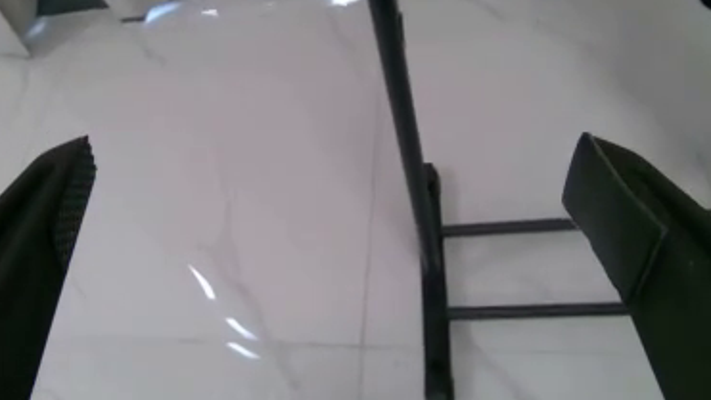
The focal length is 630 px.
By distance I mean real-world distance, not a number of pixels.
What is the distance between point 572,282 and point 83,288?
812 mm

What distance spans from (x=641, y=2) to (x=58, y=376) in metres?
1.266

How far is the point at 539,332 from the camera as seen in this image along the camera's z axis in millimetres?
927

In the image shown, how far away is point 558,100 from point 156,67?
0.864 metres

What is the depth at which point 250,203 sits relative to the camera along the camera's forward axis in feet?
3.726

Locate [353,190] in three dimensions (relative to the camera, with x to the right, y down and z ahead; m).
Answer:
(-0.006, -0.017, 1.116)

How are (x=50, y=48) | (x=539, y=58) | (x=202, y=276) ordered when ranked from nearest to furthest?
1. (x=202, y=276)
2. (x=539, y=58)
3. (x=50, y=48)

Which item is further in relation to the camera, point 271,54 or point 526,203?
point 271,54

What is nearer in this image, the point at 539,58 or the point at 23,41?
the point at 539,58

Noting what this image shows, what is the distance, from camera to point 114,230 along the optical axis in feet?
3.775

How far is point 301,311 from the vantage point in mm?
1001

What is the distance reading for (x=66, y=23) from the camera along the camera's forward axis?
1.550 meters

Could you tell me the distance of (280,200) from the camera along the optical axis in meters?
1.130

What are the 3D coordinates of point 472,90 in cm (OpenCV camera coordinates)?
(21.6, -20.6, 120.0)

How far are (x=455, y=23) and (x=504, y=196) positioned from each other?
430mm

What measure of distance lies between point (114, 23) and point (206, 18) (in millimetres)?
261

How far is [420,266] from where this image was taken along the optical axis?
964mm

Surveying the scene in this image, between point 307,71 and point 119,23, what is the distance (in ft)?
1.859

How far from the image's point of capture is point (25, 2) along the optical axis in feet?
4.973

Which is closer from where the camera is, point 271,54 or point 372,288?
point 372,288

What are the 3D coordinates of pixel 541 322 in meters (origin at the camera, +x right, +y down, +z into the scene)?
(0.261, 0.174, 0.935)

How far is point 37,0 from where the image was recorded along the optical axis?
5.115 feet

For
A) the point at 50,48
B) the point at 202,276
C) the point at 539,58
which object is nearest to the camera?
the point at 202,276
